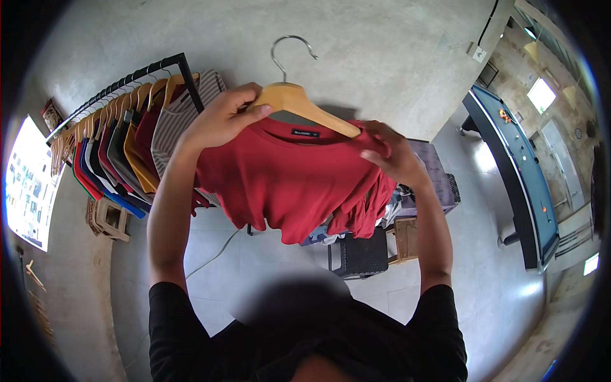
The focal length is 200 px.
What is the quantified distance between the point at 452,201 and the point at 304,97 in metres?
1.226

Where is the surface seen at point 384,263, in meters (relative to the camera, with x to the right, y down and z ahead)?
(0.448, 0.433, 1.030)

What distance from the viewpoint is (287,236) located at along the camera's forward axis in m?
0.779

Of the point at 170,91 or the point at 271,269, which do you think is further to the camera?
the point at 271,269

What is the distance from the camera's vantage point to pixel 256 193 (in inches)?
20.94

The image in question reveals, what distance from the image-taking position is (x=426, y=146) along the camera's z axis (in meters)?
1.176

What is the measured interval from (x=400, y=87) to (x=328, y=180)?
77.2 cm

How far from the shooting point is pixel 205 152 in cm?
34.1

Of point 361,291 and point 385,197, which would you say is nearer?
point 385,197

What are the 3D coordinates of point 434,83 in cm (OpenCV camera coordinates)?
(68.8, -57.9, 78.2)

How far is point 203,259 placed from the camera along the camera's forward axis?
1.305 metres

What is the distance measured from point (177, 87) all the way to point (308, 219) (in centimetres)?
69.0

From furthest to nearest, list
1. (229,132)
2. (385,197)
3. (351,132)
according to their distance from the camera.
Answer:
(385,197) > (351,132) > (229,132)

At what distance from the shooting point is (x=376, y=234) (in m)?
1.076

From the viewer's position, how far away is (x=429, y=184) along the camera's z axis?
0.981ft

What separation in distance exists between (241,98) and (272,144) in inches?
4.83

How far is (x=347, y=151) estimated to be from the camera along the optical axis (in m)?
0.373

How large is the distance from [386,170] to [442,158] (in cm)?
227.1

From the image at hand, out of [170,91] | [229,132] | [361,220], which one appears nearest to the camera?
[229,132]

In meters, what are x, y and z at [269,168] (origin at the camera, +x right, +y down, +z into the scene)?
(-0.087, -0.047, 0.431)

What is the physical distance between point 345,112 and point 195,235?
144.6 centimetres

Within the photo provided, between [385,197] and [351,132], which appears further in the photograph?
[385,197]

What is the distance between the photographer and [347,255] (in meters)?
1.047
